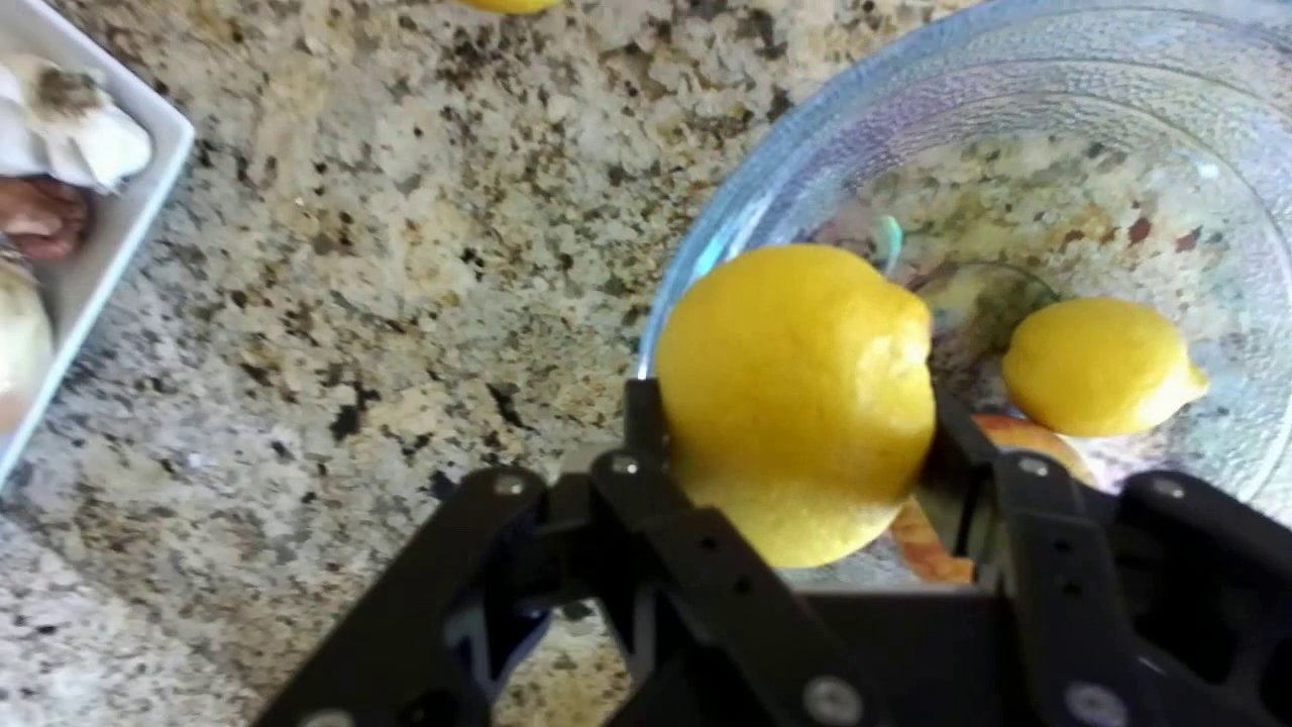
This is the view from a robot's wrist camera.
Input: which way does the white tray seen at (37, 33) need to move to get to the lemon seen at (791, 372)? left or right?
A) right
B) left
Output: A
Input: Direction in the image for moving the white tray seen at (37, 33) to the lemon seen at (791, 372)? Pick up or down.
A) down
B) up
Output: A
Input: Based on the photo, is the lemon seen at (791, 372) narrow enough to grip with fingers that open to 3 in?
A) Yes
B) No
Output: A
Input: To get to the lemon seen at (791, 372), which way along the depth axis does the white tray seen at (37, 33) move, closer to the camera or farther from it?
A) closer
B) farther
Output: A
